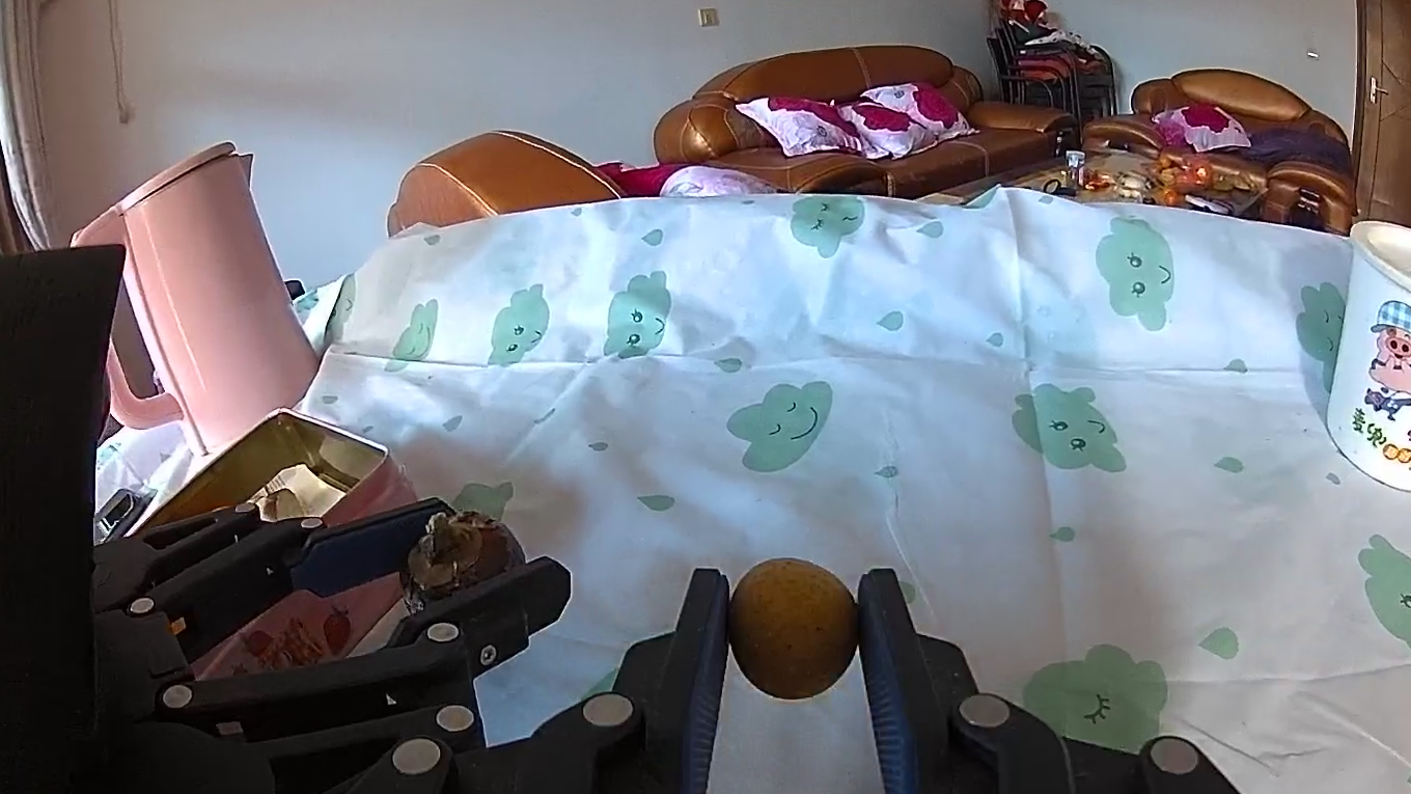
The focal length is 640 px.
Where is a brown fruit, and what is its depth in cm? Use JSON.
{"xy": [794, 634], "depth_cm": 10.7}
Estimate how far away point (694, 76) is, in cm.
258.2
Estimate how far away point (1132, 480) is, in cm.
22.1
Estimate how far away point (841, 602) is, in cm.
11.2
